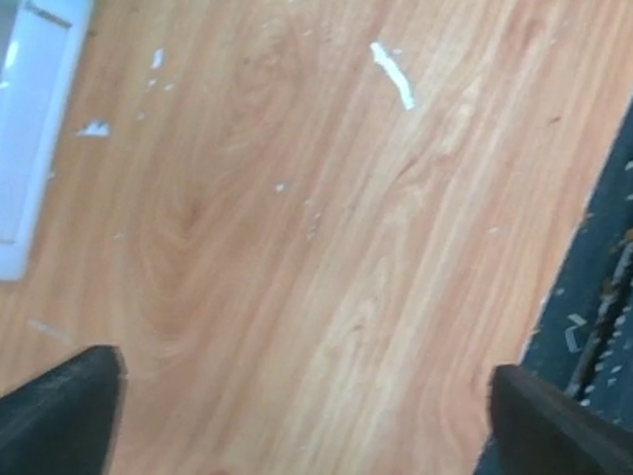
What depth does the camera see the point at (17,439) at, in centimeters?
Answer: The point at (17,439) sits about 9.7 centimeters away.
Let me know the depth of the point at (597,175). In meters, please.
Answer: Roughly 0.344 meters from the viewpoint.
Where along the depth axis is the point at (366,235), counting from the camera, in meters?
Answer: It's roughly 0.334 meters from the lens.
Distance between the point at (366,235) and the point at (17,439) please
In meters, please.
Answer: Roughly 0.248 meters in a straight line.
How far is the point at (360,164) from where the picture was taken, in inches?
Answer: I'd estimate 13.1 inches.
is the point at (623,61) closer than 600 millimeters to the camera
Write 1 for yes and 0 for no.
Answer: 1
